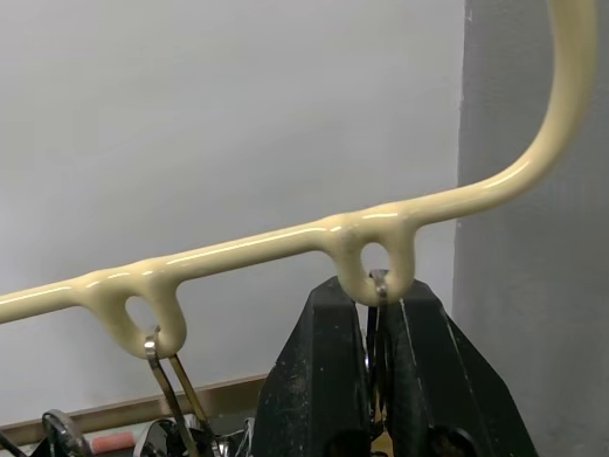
Prompt: Depth of pixel (454, 76) from the viewer?
Response: 801 mm

Prompt: Depth of pixel (568, 118) from the viewer?
Response: 70 mm

Prompt: Depth of pixel (457, 95) from the viewer?
Response: 818 mm

Prompt: Depth of pixel (454, 68) from the viewer?
Response: 795 mm

Prompt: Depth of pixel (440, 339) from the viewer?
Response: 71 mm

Prompt: Depth of pixel (533, 153) from the viewer?
Response: 72 mm

Prompt: What's the camera's distance to pixel (415, 304)?
Response: 77 mm

Prompt: how far is pixel (415, 304) from pixel (568, 118) in real life
Response: 39 mm

